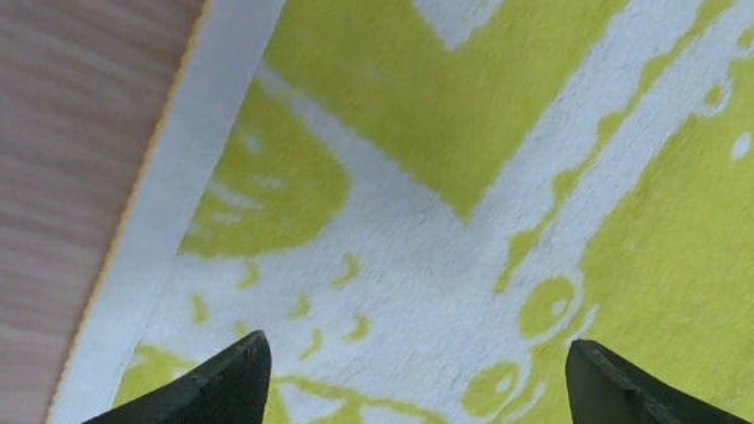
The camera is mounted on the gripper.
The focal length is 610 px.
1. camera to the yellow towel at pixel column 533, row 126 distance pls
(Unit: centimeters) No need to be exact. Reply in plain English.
The scene depth at the yellow towel at pixel column 533, row 126 is 18 cm.
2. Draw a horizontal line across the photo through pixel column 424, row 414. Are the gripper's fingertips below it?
No.
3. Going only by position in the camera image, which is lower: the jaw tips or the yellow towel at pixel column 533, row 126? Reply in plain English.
The jaw tips are lower in the camera image.
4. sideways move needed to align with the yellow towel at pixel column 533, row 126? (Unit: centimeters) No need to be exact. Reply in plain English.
The TCP must translate sideways to align with the yellow towel at pixel column 533, row 126, by 3 cm right.
